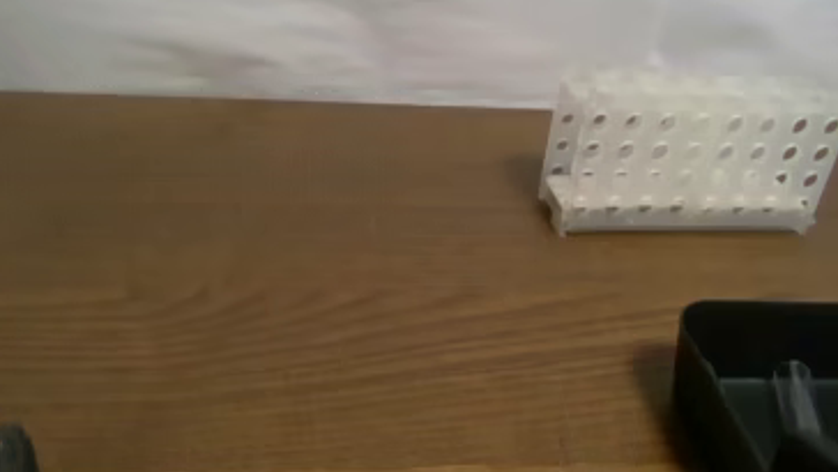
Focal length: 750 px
How far is the white perforated rack from where the picture was taken, in millimeters? -> Depth: 461 mm.
Confirm or deny: the white perforated rack is wider than 210 mm. Yes or no? -> no
Along its longest axis, how long is the white perforated rack, in millimeters? -> Maybe 185 mm.
